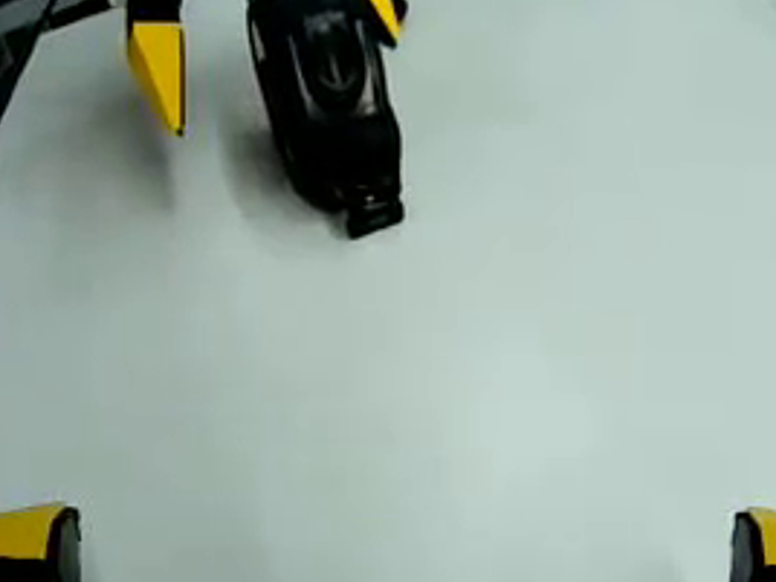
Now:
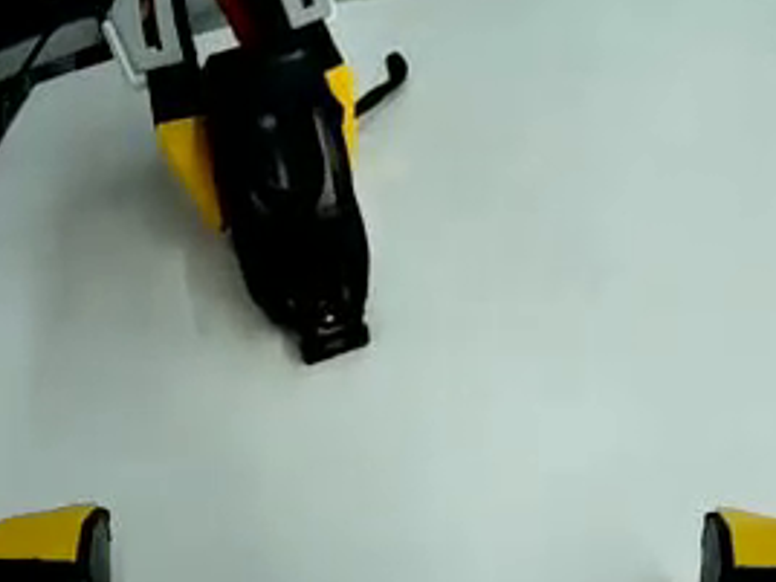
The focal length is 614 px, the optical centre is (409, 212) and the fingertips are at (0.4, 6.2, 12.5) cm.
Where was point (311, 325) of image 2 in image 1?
[357, 204]
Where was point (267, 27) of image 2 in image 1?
out of view
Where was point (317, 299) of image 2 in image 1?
[358, 185]
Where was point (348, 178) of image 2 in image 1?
[383, 82]
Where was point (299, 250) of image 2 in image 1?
[338, 146]
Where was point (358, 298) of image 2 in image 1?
[395, 186]
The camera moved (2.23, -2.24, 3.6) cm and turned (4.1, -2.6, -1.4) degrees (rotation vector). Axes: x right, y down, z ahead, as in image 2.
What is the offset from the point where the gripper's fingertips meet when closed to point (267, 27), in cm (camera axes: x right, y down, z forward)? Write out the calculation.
Match in image 1: out of view, so can't triangulate
Depth ≈ 25.8 cm
Right of the camera ≈ -6.3 cm
Down from the camera ≈ -8.2 cm
Offset = (right, down, depth) - fingertips = (-6.3, -8.2, 25.8) - (0.4, 6.2, 12.5) = (-6.7, -14.4, 13.3) cm
Would closing now pinch that exact spot? no
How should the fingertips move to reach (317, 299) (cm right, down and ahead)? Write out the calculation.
Match in image 1: (358, 185)
Lens distortion: small
Without the rotation = (358, 185) rotated by (-4.1, 2.6, 1.4) degrees = (386, 228)
Shift in y = 228 - 299 = -71 px
Pixels from centre = 228 - 212 = 16 px
Depth = (focal length × move down - pixels from centre × move ahead) / shift = (614 × (-2.24) - 16 × 3.6) / (-71) = (-1375.36 - 57.6) / (-71) = -1432.96 / (-71) = 20.2 cm
Right of the camera = (x - centre x) × depth / focal length = (317 - 409) × 20.2 / 614 = -3.0 cm
Down from the camera = (y - centre y) × depth / focal length = (299 - 212) × 20.2 / 614 = 2.9 cm
Offset = (right, down, depth) - fingertips = (-3.0, 2.9, 20.2) - (0.4, 6.2, 12.5) = (-3.4, -3.3, 7.7) cm
Would closing now pinch that exact spot? no
